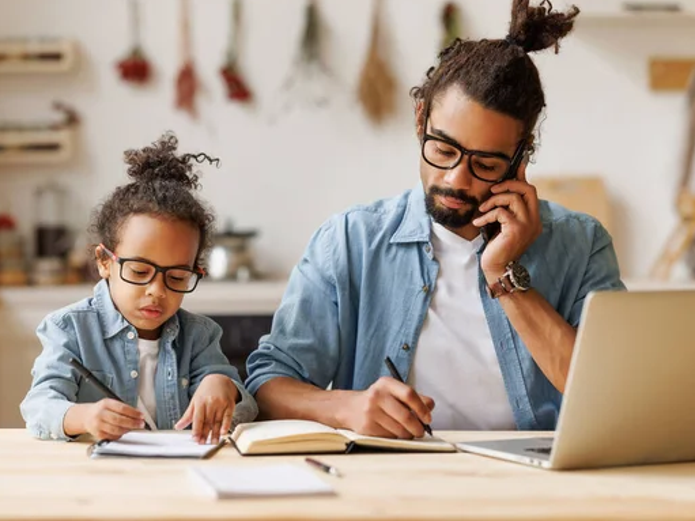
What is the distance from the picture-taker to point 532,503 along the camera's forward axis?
1247 millimetres

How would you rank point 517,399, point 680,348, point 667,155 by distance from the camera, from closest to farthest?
point 680,348
point 517,399
point 667,155

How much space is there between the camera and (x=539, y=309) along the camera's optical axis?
192 cm

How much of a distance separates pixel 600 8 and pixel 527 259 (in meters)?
2.48

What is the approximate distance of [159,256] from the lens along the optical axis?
186 centimetres

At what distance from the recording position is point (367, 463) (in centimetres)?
148

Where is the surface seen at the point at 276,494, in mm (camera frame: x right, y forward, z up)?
(-79, 1260, -261)

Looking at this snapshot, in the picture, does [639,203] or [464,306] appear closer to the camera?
[464,306]

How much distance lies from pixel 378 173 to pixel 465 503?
3.43 metres

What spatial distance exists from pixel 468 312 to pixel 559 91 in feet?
8.86

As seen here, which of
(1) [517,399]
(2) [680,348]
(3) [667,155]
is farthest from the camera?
(3) [667,155]

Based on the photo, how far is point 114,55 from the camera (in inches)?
181

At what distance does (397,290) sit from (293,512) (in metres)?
0.91

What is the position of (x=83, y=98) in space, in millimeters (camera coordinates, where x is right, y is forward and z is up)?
(-1070, 4600, 656)

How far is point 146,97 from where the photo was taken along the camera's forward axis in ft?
15.1

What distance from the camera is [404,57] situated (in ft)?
15.1

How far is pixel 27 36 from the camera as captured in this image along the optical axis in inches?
180

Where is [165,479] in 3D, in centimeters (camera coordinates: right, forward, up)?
(-22, 136, -26)

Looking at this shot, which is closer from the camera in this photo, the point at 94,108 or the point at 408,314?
the point at 408,314

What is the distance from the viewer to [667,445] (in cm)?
148

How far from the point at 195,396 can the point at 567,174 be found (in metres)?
3.14

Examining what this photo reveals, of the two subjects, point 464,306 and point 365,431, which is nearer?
point 365,431

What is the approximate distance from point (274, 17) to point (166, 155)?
266 cm
